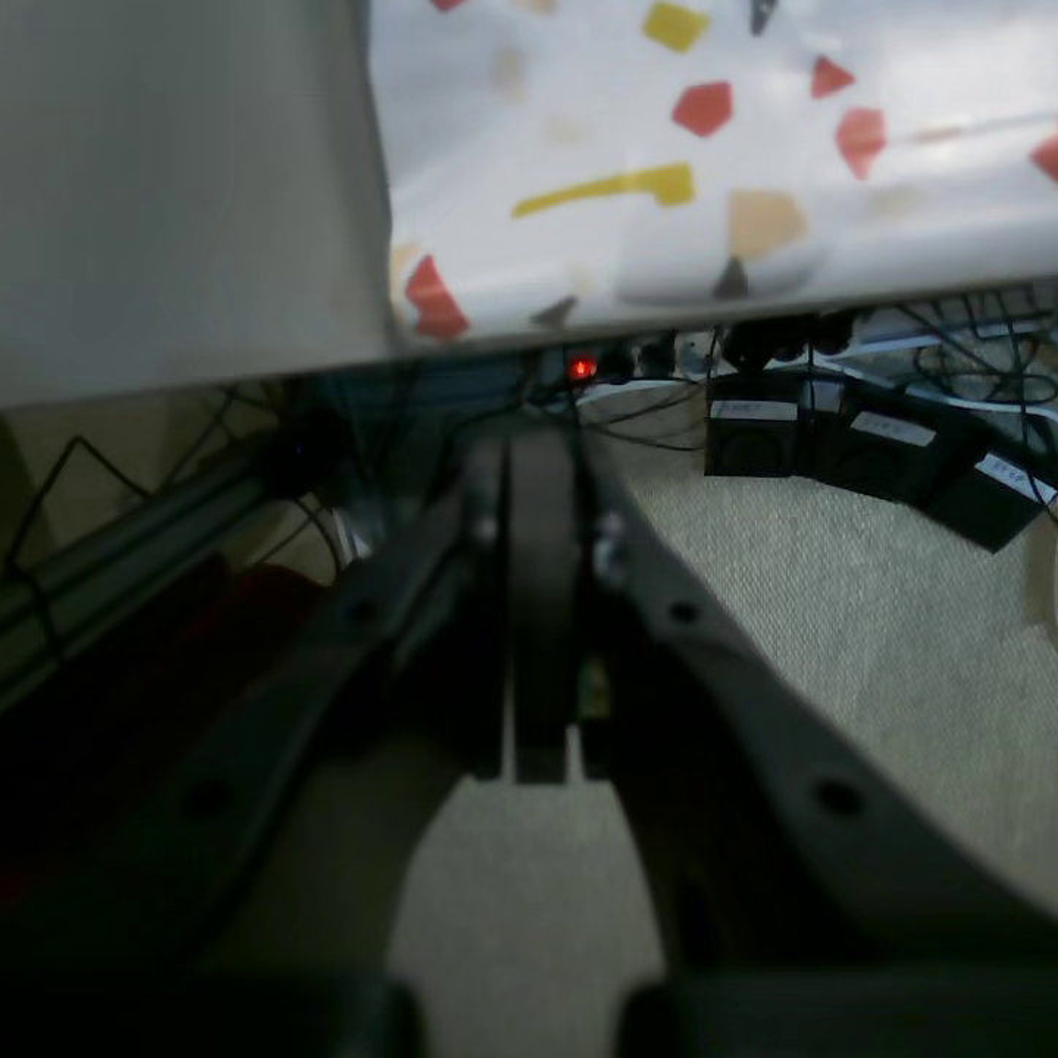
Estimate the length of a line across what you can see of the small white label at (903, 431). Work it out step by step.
Physical span ~ 7.8 cm
Endpoints: (855, 418), (932, 439)
Span in the image = sqrt((932 - 855)**2 + (439 - 418)**2) = 80 px
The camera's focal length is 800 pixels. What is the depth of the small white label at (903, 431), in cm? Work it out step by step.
Depth = focal length * physical span / span in the image = 800 * 7.8 / 80 = 78.0 cm
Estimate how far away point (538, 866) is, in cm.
114.8
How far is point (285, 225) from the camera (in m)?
0.156
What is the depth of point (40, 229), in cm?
16.8
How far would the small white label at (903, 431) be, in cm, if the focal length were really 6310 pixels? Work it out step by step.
Depth = focal length * physical span / span in the image = 6310 * 7.8 / 80 = 615.2 cm
